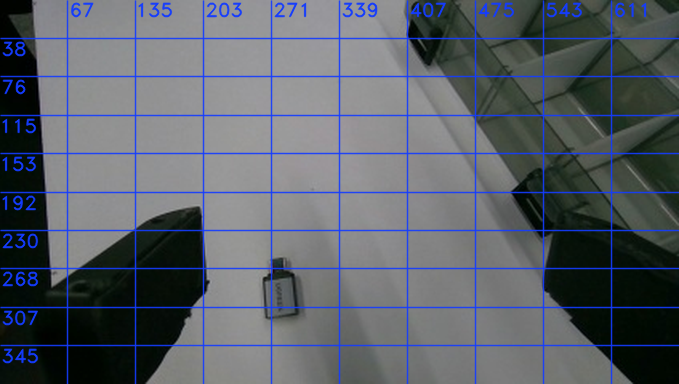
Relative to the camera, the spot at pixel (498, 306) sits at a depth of 0.16 m.
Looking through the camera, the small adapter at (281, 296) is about 0.15 m away.
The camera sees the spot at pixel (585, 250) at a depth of 0.08 m.
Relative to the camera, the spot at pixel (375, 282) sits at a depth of 0.16 m.
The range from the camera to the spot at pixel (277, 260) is 0.16 m.
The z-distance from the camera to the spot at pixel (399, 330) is 0.15 m.
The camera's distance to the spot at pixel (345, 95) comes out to 0.21 m.
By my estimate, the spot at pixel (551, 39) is 0.20 m from the camera.
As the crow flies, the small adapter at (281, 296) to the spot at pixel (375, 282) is 0.04 m.
